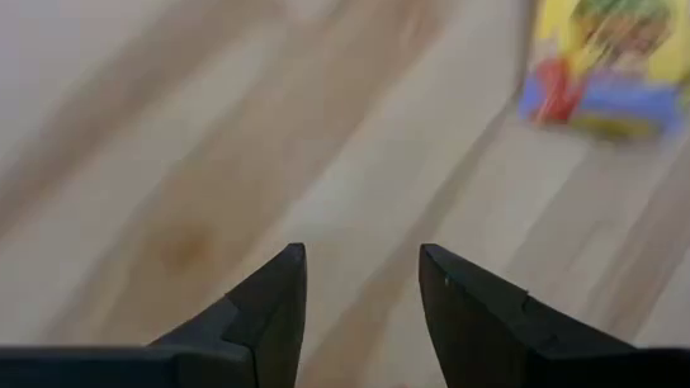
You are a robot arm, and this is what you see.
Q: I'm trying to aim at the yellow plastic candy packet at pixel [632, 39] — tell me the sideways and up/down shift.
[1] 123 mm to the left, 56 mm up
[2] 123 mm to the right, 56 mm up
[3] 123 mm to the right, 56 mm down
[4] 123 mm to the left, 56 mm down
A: 2
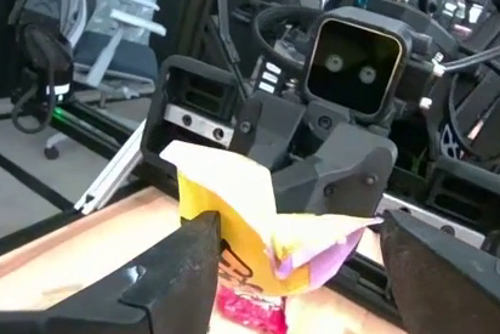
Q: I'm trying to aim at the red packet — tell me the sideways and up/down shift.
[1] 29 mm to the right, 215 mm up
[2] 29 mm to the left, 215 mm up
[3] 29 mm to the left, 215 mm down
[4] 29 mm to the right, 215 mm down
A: 3
